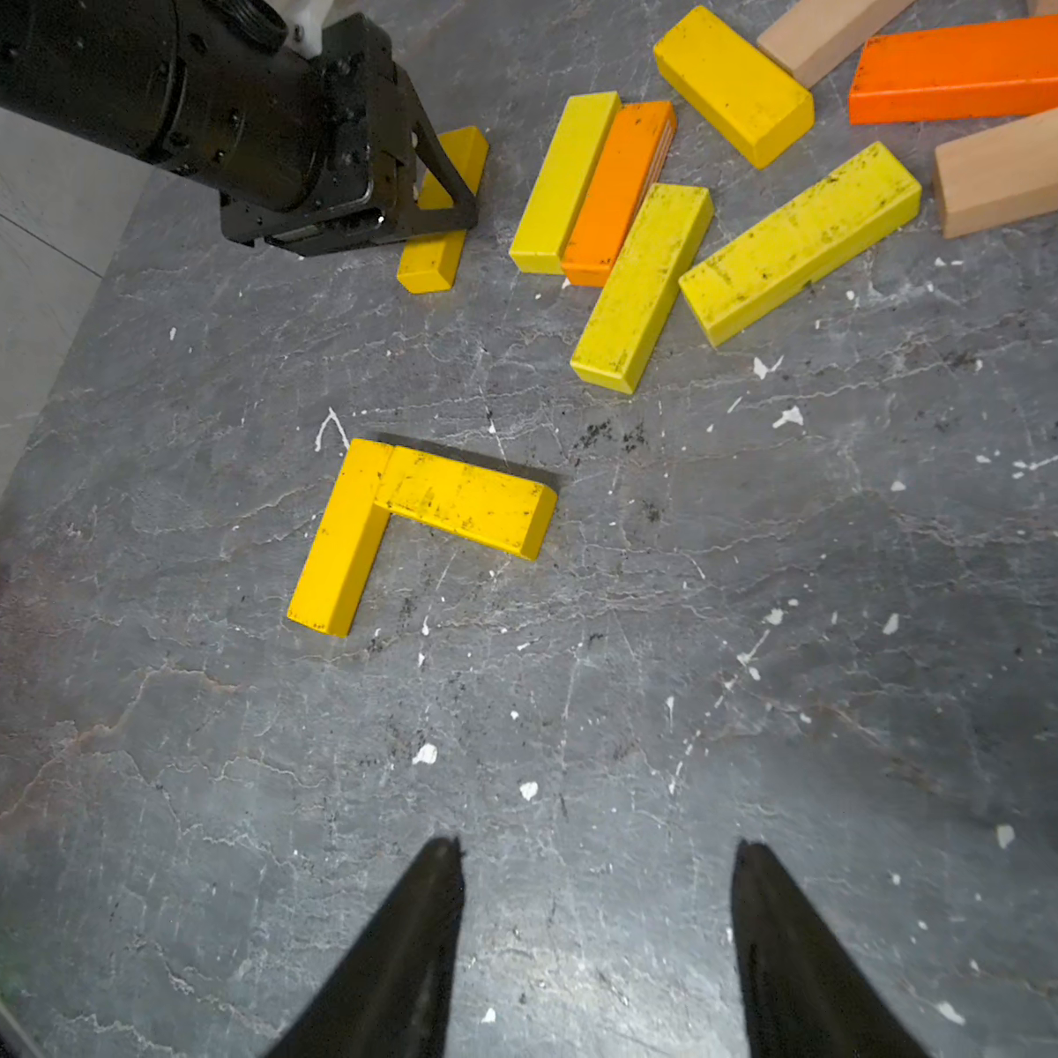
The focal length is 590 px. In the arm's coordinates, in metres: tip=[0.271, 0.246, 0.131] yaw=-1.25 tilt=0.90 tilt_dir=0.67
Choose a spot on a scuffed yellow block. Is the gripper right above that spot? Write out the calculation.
Scuffed yellow block: pixel (590, 112)
Spot straight below the gripper: (746, 817)
Gap right in the picture ≈ -0.049 m
Gap up in the picture ≈ 0.305 m
Picture right, in the arm's axes = (cos(yaw), sin(yaw)) = (cos(-1.25), sin(-1.25)) = (0.315, -0.949)
Picture up, in the arm's axes = (-sin(yaw), cos(yaw)) = (0.949, 0.315)
Move = gap right * picture right + gap up * picture up = -0.049 * (0.315, -0.949) + 0.305 * (0.949, 0.315) = (0.274, 0.143) m
Target = tip + move = (0.271, 0.246) + (0.274, 0.143) = (0.545, 0.389) m
Length of the move = sqrt(0.274^2 + 0.143^2) = 0.309 m
Lined up (within 0.02 m)? 0.309 >= 0.02, so no
